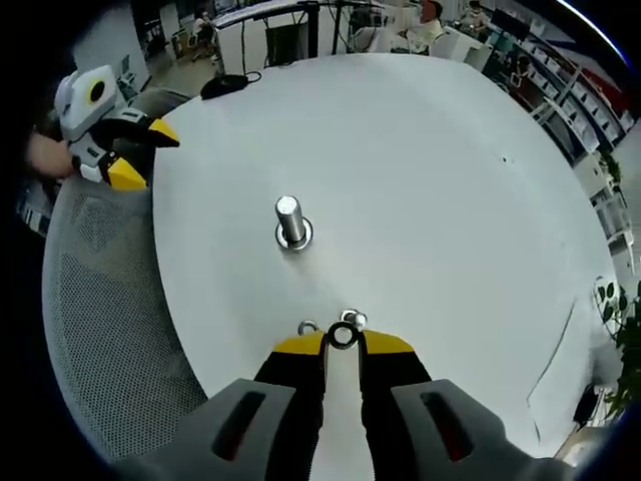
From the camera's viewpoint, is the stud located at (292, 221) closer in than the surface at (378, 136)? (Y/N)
Y

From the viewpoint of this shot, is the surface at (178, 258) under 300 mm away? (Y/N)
Y

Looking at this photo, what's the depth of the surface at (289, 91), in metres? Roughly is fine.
approximately 0.33 m

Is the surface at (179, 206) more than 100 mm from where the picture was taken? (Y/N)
Y

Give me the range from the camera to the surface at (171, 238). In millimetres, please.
approximately 208 mm

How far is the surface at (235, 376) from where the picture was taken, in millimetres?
approximately 160 mm

